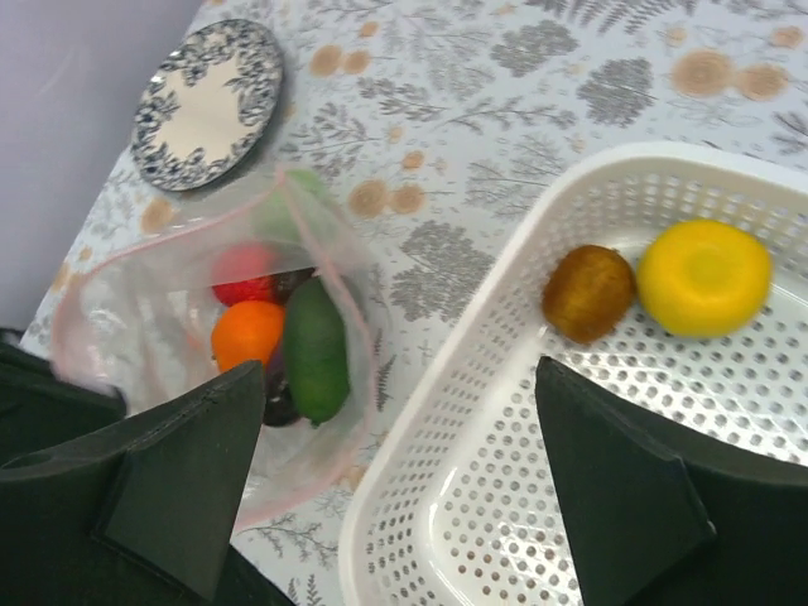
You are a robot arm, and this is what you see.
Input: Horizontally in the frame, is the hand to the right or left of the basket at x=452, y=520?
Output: Left
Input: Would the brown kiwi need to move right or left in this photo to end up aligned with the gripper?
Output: Left
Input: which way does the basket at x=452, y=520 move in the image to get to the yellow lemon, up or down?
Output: Up
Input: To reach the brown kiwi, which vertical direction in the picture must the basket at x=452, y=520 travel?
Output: Up
